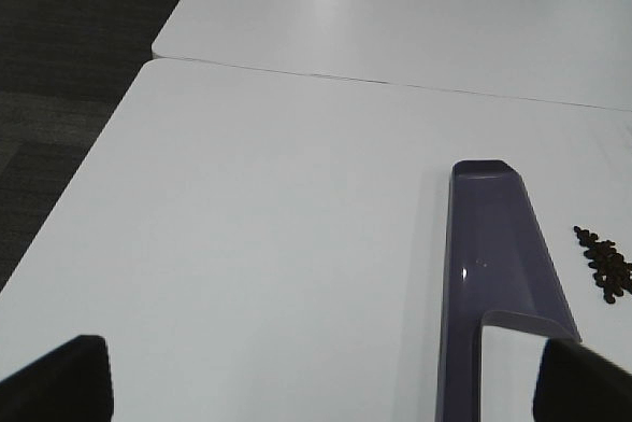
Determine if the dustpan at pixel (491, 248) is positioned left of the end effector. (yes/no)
No

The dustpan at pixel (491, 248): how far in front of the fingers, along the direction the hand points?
13.9 inches

